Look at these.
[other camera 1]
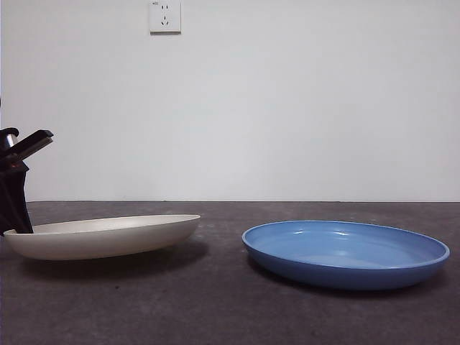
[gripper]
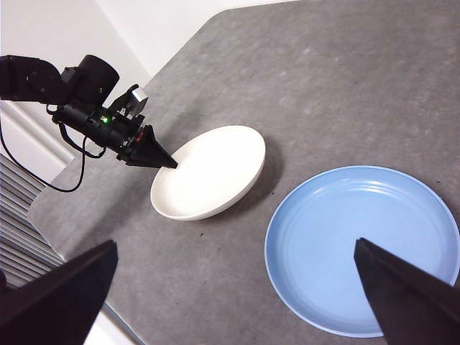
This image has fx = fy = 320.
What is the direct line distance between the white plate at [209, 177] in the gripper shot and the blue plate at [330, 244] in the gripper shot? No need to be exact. about 23 cm
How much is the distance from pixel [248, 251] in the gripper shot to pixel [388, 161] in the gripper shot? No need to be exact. about 21 cm
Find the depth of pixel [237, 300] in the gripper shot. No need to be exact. about 39 cm
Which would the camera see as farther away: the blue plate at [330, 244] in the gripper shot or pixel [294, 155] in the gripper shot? pixel [294, 155] in the gripper shot
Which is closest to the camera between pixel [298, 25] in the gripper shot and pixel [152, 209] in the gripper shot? pixel [152, 209] in the gripper shot
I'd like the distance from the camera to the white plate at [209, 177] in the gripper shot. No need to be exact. about 53 cm
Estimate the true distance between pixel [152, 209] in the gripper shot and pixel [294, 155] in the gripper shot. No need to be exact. about 26 cm
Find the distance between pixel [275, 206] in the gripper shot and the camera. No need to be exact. about 45 cm
